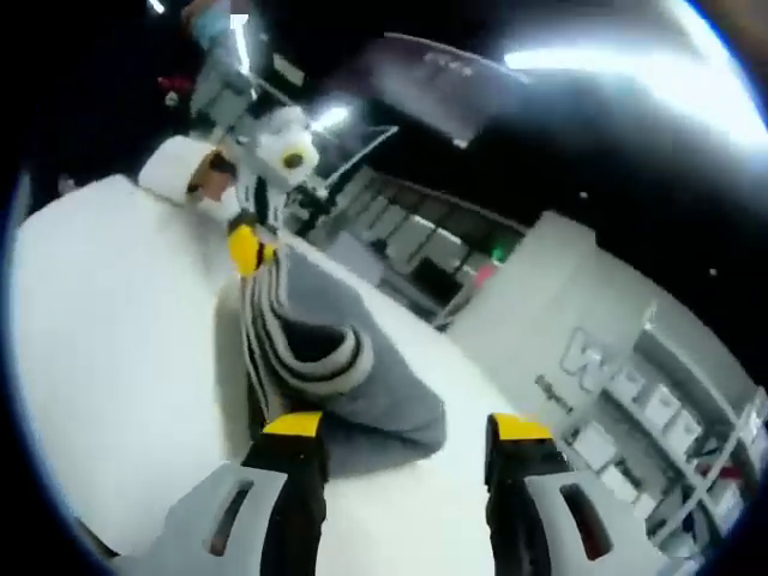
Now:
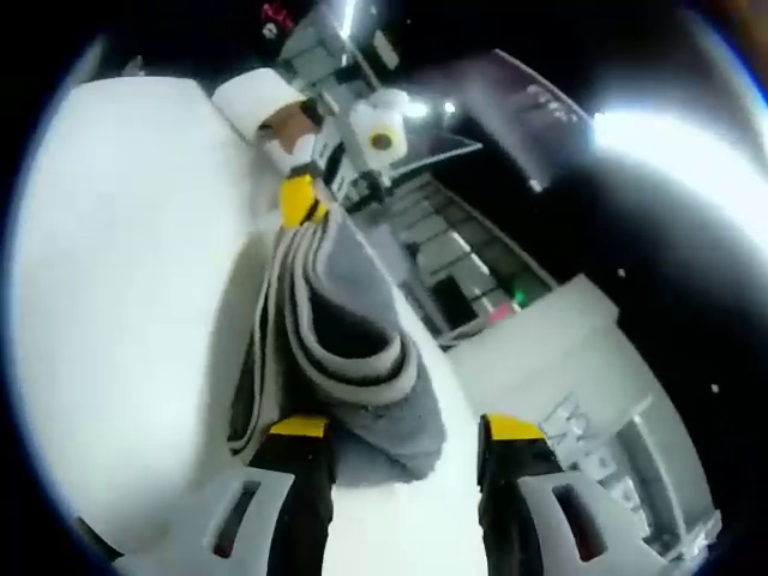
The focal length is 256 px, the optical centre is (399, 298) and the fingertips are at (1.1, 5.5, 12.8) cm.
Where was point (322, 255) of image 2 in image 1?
[282, 288]
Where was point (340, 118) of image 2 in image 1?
[251, 156]
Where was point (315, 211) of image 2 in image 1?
[263, 255]
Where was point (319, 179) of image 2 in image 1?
[256, 224]
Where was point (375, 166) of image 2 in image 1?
[299, 182]
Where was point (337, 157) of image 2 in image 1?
[262, 193]
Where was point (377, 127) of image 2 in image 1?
[285, 150]
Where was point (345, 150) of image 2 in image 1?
[266, 183]
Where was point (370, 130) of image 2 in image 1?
[279, 155]
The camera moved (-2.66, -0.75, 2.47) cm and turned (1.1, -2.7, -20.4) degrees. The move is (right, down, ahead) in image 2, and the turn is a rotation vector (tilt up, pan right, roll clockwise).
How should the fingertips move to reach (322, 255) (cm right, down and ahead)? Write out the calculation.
Same point in image 1: (282, 288)
Lens distortion: too large to triangulate
Estimated depth ≈ 14.5 cm
Right of the camera ≈ -4.6 cm
Down from the camera ≈ -2.6 cm
Offset = (right, down, depth) - fingertips = (-4.6, -2.6, 14.5) - (1.1, 5.5, 12.8) = (-5.7, -8.1, 1.7) cm
Between the fingers? no
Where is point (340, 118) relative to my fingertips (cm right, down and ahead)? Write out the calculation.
Same point in image 1: (251, 156)
Lens distortion: too large to triangulate
Estimated depth ≈ 20.9 cm
Right of the camera ≈ -6.1 cm
Down from the camera ≈ -18.6 cm
Offset = (right, down, depth) - fingertips = (-6.1, -18.6, 20.9) - (1.1, 5.5, 12.8) = (-7.2, -24.1, 8.1) cm
Between the fingers? no
